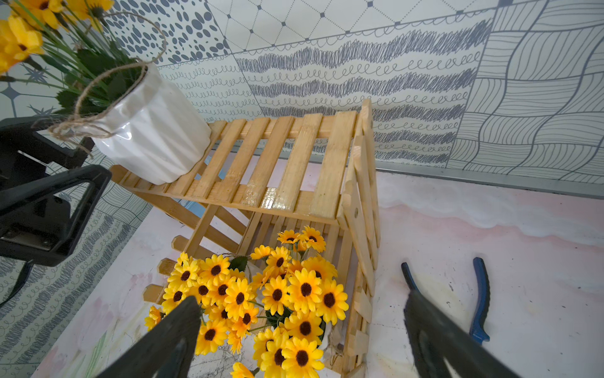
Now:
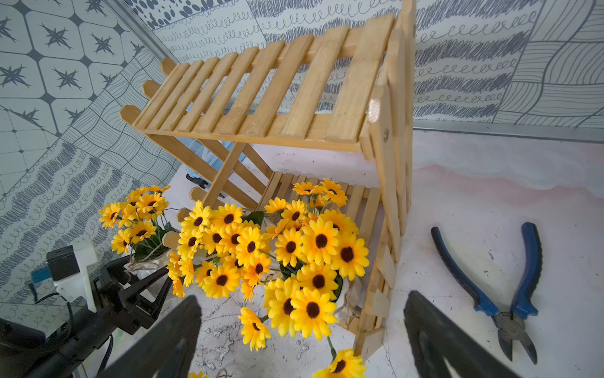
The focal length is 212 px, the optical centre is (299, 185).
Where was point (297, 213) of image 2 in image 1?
[281, 259]
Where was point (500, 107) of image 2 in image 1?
[450, 157]
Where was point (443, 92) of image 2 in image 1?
[405, 142]
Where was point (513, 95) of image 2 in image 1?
[458, 148]
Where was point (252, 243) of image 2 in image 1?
[241, 294]
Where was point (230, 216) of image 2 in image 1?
[217, 268]
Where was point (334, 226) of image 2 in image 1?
[317, 274]
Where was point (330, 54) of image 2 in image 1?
[309, 138]
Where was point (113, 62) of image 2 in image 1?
hidden
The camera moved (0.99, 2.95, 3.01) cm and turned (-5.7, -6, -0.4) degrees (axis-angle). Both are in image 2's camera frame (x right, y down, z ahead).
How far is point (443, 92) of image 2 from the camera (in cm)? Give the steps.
Match in image 1: (405, 142)
Lens distortion: small, but non-square pixels can throw off triangulation
Depth by eye ~ 36.7 cm
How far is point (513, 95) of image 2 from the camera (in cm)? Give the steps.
Match in image 1: (458, 148)
Lens distortion: small, but non-square pixels can throw off triangulation
Depth by eye ~ 32.5 cm
